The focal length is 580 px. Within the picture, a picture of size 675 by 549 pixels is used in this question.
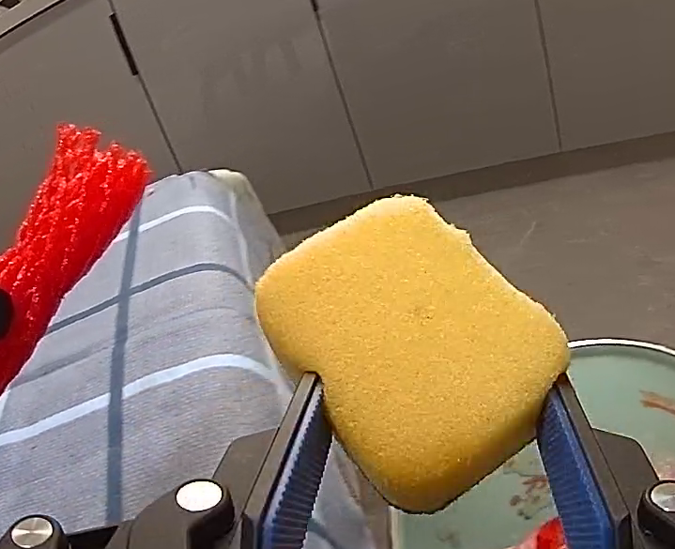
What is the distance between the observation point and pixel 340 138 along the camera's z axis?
4.007ft

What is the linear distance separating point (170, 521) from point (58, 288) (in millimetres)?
138

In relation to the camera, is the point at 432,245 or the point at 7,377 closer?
the point at 432,245

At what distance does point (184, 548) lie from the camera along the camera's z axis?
6.9 centimetres

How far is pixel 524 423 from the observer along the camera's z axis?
107 mm

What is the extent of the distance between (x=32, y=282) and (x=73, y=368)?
194 mm

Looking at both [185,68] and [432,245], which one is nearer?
[432,245]

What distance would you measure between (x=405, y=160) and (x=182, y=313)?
947mm

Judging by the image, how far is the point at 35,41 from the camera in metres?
1.161

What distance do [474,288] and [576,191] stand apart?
3.829 feet

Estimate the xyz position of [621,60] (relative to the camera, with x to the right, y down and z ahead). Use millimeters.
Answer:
(564, -435, 1016)

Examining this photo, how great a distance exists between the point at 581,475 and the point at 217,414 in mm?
224

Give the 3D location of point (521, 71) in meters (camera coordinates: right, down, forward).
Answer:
(0.362, -0.408, 1.073)

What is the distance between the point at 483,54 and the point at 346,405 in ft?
3.578

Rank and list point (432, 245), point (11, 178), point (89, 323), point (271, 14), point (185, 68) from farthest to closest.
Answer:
point (11, 178), point (185, 68), point (271, 14), point (89, 323), point (432, 245)

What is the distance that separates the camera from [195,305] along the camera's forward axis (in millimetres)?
365

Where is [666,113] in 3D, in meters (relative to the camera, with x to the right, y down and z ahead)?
(0.697, -0.347, 1.067)

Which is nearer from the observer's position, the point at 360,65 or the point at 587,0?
the point at 587,0

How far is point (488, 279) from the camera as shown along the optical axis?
12.4cm

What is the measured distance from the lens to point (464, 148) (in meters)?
1.197

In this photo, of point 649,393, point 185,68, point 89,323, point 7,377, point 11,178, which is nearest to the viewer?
point 7,377

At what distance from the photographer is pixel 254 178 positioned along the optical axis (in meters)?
1.313

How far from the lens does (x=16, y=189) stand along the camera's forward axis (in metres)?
1.425
